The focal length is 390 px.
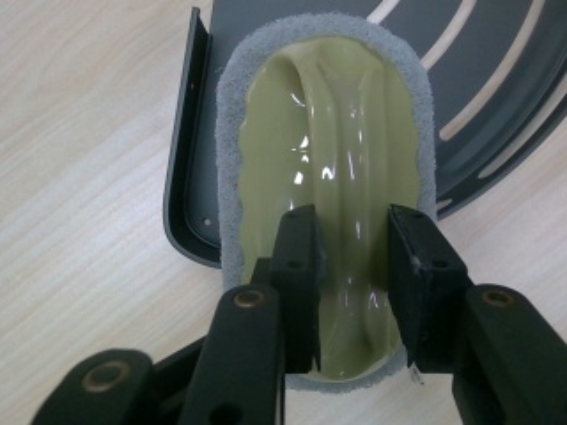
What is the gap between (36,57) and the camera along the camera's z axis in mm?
225

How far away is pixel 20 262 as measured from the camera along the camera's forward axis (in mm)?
237

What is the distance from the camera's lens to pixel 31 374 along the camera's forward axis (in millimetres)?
244

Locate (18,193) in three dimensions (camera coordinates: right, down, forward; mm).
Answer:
(-151, -11, 233)

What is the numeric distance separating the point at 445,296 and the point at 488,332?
1.4cm

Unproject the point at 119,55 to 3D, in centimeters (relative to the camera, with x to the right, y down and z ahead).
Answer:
(-9.2, -8.9, 22.5)

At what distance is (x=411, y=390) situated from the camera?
249 mm

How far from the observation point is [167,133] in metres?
0.230

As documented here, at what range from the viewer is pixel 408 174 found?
0.367 ft

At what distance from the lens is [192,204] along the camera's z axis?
23.2 centimetres

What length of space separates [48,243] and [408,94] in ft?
0.725

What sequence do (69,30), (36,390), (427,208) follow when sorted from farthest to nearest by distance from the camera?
(36,390)
(69,30)
(427,208)

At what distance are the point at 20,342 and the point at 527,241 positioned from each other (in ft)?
1.053

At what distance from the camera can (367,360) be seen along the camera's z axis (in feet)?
0.354

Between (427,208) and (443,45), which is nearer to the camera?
(427,208)

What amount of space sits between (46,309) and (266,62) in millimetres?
216

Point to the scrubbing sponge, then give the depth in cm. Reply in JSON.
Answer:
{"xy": [325, 169], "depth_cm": 9.6}
